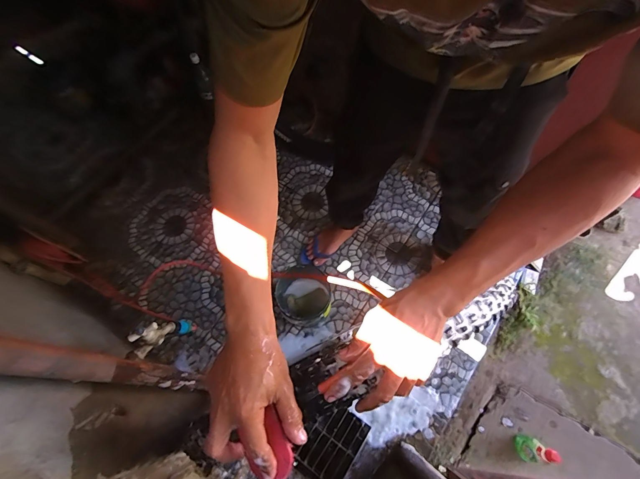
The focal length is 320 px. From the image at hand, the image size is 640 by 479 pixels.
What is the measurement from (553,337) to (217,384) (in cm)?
114.4

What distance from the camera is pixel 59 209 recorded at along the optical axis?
1326mm

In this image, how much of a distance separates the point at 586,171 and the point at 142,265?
1.33m

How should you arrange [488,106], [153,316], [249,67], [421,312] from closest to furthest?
[249,67] < [421,312] < [488,106] < [153,316]

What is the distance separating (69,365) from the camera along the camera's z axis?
44.6 centimetres

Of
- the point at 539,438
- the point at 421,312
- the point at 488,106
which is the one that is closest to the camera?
the point at 421,312

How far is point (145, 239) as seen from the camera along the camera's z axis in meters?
1.29

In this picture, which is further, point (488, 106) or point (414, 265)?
point (414, 265)

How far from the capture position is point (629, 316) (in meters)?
1.09

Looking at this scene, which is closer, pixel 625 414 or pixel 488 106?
pixel 488 106

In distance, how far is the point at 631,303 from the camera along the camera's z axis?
1.11 m

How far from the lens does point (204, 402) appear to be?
0.95 m

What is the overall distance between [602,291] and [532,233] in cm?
111.3

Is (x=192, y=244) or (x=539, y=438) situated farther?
(x=192, y=244)

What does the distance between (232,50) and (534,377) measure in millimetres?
1223

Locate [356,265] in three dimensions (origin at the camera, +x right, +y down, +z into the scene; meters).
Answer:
(0.137, 0.097, 1.201)

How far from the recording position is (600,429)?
953mm

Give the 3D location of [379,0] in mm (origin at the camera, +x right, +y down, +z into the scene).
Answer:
(48, -191, 258)

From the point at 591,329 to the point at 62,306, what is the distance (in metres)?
1.72

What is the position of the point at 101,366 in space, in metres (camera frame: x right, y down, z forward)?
(-0.337, 0.197, 0.501)

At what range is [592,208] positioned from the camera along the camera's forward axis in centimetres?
31.3

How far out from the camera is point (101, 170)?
1.42 m

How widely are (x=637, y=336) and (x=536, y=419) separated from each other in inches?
17.79
